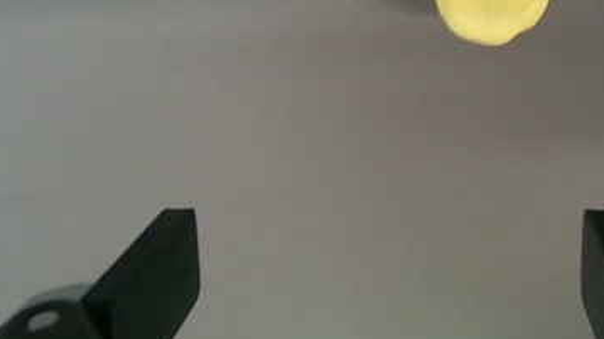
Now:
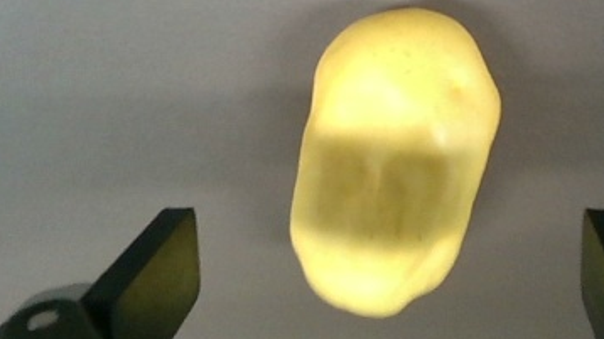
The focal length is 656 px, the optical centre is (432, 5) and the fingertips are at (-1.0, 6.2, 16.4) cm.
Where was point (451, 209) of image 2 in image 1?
out of view
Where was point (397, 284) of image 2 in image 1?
[509, 23]
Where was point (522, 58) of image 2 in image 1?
out of view
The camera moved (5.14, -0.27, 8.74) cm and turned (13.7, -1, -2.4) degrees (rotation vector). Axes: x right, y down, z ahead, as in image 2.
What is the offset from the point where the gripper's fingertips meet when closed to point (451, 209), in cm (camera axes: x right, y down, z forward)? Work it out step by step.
Same point in image 1: out of view, so can't triangulate
Depth ≈ 19.1 cm
Right of the camera = (x - centre x) · depth / focal length = (451 - 432) · 19.1 / 656 = 0.6 cm
Down from the camera = (y - centre y) · depth / focal length = (209 - 5) · 19.1 / 656 = 5.9 cm
From the fingertips = (right, down, depth) - fingertips = (0.6, 5.9, 19.1) - (-1.0, 6.2, 16.4) = (1.6, -0.3, 2.7) cm
Between the fingers? no
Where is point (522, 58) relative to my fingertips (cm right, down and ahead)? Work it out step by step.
Same point in image 1: out of view, so can't triangulate
Depth ≈ 22.1 cm
Right of the camera = (x - centre x) · depth / focal length = (522 - 432) · 22.1 / 656 = 3.0 cm
Down from the camera = (y - centre y) · depth / focal length = (58 - 5) · 22.1 / 656 = 1.8 cm
From the fingertips = (right, down, depth) - fingertips = (3.0, 1.8, 22.1) - (-1.0, 6.2, 16.4) = (4.0, -4.4, 5.7) cm
Between the fingers? no
